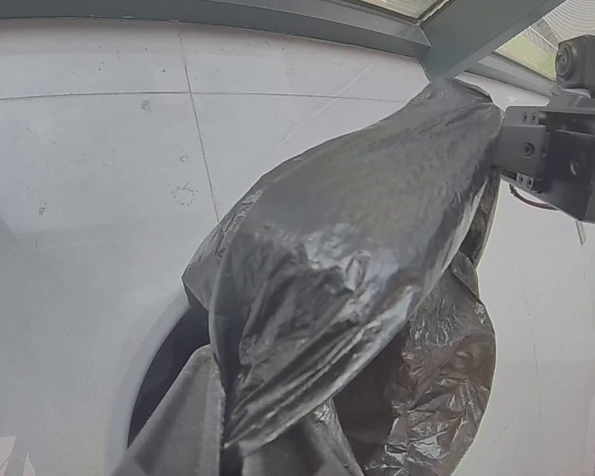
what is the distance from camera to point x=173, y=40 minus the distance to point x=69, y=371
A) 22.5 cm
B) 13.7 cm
B
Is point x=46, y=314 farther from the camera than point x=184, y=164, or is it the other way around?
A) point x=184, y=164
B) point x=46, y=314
A
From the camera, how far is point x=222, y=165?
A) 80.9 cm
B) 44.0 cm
B
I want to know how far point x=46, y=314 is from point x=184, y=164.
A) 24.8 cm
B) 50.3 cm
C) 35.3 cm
A
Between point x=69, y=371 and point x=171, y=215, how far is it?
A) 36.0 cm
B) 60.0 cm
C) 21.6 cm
C
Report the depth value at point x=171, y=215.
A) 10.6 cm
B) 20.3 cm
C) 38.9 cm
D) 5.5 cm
C
